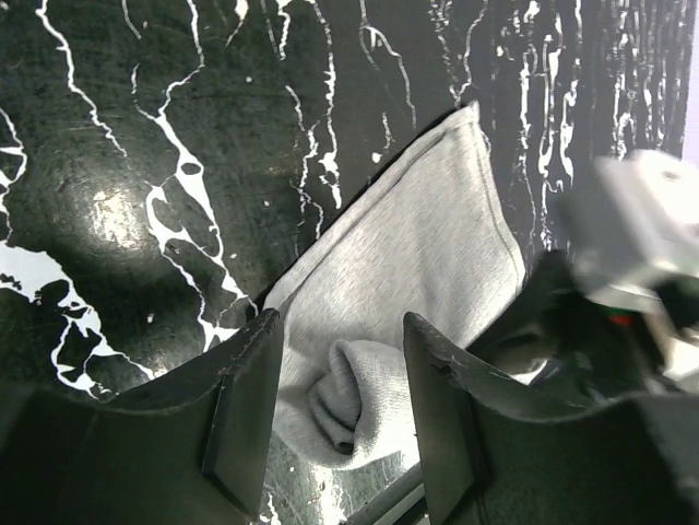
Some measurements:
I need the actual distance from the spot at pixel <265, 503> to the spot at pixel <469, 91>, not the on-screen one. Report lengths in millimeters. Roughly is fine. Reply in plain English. Around 257 mm.
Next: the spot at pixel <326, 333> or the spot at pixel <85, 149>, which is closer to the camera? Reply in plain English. The spot at pixel <85, 149>, by the look of it.
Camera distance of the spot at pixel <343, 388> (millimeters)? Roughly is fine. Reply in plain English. About 192 mm from the camera.
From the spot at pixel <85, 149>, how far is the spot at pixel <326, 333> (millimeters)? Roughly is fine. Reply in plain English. Looks like 126 mm.
